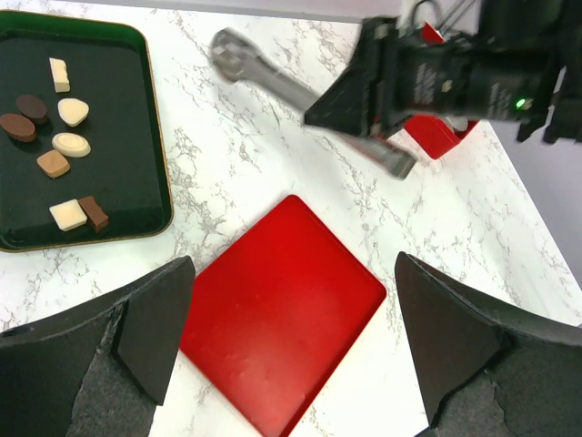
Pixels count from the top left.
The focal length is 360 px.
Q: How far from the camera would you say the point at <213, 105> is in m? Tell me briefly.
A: I'd estimate 0.524 metres.
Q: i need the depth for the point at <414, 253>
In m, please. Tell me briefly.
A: The point at <414, 253> sits about 0.564 metres away.
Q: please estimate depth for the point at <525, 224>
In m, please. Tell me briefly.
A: I'd estimate 0.700 metres.
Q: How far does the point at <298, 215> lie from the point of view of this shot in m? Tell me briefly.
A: 0.504 metres, roughly.
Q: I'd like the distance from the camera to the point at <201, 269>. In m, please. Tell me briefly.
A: I'd say 0.430 metres.
